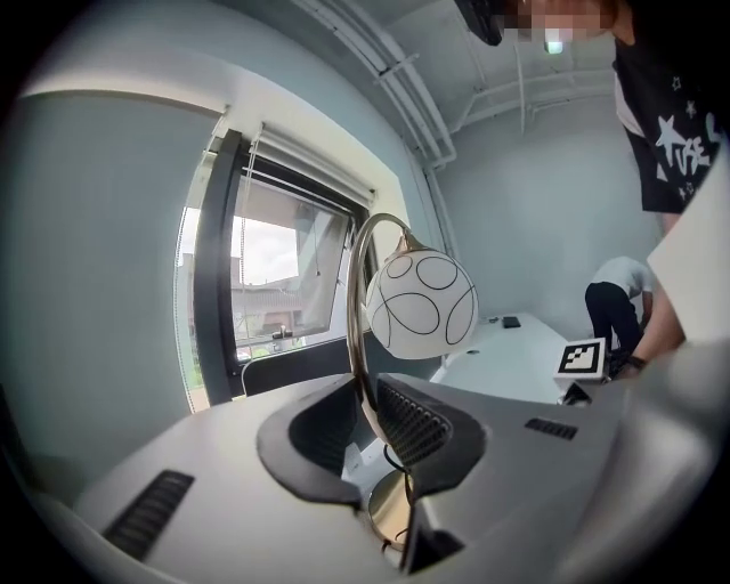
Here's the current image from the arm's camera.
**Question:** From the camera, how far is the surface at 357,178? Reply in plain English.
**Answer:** The surface at 357,178 lies at roughly 31.5 inches from the camera.

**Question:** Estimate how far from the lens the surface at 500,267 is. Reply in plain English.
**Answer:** The image puts the surface at 500,267 at a depth of 60.7 inches.

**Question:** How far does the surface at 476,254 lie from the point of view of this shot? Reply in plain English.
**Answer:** The image puts the surface at 476,254 at a depth of 66.5 inches.

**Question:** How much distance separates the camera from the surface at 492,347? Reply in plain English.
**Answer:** The scene depth at the surface at 492,347 is 30.3 inches.

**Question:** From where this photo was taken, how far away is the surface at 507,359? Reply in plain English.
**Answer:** In camera coordinates, the surface at 507,359 has a depth of 22.9 inches.

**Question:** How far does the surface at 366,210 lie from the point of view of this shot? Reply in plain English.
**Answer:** The image puts the surface at 366,210 at a depth of 37.6 inches.

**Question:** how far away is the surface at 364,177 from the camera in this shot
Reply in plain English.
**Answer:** The camera is separated from the surface at 364,177 by 31.6 inches.

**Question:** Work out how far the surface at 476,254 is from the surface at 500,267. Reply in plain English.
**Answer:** The straight-line distance between the surface at 476,254 and the surface at 500,267 is 11.5 inches.

